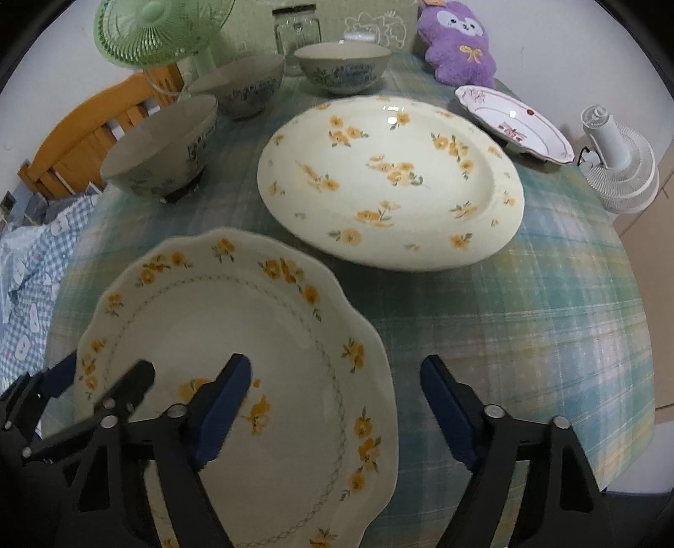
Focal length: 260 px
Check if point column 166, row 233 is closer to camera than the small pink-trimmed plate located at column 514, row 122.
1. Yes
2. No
1. Yes
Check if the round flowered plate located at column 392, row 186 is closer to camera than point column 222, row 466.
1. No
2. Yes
1. No
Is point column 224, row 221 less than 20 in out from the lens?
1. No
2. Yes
2. Yes
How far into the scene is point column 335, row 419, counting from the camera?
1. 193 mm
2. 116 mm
2. 116 mm
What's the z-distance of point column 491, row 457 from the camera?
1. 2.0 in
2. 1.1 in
1. 2.0 in
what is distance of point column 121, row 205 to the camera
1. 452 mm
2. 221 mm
2. 221 mm
